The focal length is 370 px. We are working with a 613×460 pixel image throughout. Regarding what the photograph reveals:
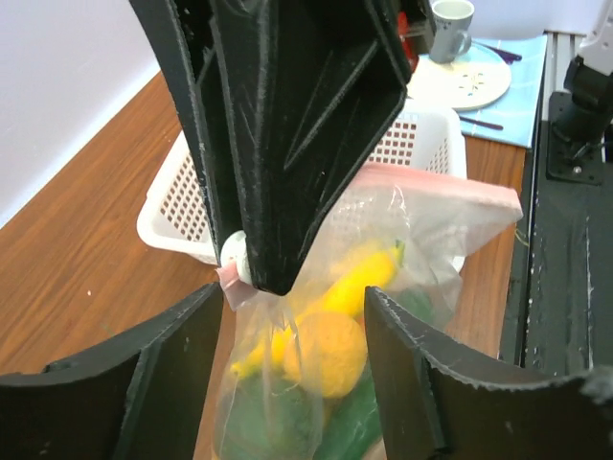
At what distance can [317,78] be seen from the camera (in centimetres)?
10.6

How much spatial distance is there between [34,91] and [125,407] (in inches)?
26.75

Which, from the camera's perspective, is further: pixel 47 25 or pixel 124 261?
pixel 47 25

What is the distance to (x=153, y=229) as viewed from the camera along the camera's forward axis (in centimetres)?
41.1

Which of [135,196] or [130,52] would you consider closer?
[135,196]

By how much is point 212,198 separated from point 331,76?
0.164ft

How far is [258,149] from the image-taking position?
93 millimetres

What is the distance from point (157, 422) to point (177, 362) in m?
0.015

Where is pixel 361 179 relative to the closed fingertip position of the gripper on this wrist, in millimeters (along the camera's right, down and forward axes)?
(34, -53, 52)

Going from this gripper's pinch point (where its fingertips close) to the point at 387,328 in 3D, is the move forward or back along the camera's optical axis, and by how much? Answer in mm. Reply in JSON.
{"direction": "back", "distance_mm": 42}

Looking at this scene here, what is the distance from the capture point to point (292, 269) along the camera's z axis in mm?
110

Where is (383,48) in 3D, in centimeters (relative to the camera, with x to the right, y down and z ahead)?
(2.0, -5.3, 10.6)

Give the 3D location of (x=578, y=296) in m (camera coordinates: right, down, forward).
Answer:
(0.308, 0.074, 0.429)

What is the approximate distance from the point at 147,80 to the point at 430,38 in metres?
0.772

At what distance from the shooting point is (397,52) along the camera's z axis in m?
0.110

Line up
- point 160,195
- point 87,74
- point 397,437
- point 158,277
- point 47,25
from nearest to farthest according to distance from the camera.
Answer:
point 397,437 → point 160,195 → point 158,277 → point 47,25 → point 87,74

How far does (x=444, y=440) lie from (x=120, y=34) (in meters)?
0.826

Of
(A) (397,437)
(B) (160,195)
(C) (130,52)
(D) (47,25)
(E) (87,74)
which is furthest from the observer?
(C) (130,52)

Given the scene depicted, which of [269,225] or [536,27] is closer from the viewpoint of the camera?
[269,225]

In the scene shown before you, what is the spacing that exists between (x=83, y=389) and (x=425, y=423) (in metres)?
0.060

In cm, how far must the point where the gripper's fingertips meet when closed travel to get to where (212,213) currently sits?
5.2

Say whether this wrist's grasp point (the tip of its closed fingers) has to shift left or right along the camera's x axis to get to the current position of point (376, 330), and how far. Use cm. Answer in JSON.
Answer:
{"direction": "right", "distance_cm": 2.9}

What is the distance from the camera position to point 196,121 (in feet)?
0.338

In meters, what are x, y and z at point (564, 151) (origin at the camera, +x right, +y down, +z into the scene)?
(0.374, -0.121, 0.548)

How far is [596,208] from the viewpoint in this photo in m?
0.493

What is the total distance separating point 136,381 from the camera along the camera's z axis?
7.4 cm

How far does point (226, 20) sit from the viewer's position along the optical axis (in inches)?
3.37
